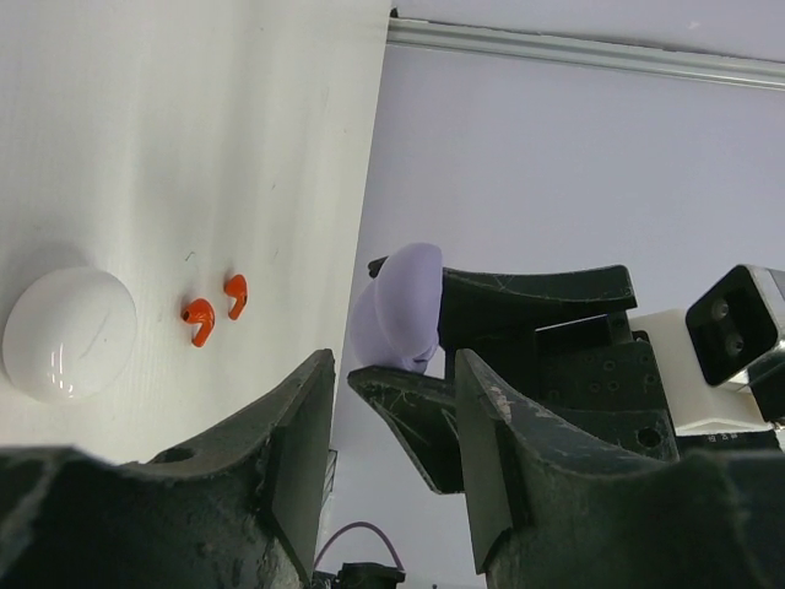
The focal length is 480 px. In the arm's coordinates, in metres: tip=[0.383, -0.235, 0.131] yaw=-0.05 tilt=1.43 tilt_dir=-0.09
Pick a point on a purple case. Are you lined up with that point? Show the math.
Purple case: pixel (399, 313)
Going straight down, the gripper lands at: (76, 316)
Error right in the image: about 0.017 m
Error up in the image: about -0.003 m
Image right, in the arm's axes = (cos(yaw), sin(yaw)) = (cos(-0.05), sin(-0.05)) = (0.999, -0.050)
Image up, in the arm's axes = (-sin(yaw), cos(yaw)) = (0.050, 0.999)
Move = error right * image right + error up * image up = 0.017 * (0.999, -0.050) + (-0.003) * (0.050, 0.999) = (0.017, -0.004) m
New position = tip + move = (0.383, -0.235) + (0.017, -0.004) = (0.400, -0.239) m
Distance to move = sqrt(0.017^2 + (-0.004)^2) = 0.017 m
Lined up (within 0.02 m)? 0.017 < 0.02, so yes
